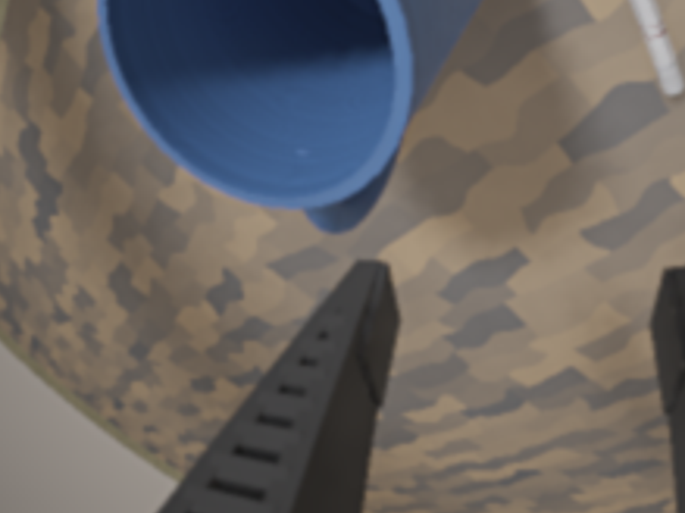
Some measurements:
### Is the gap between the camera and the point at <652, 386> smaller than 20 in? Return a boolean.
true

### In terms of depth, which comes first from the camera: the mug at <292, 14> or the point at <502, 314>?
the mug at <292, 14>

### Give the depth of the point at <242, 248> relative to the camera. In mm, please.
roughly 342 mm

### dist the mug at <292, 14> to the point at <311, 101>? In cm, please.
roughly 4.1 cm

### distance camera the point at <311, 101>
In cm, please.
roughly 15.9 cm

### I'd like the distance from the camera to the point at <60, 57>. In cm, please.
roughly 30.1 cm

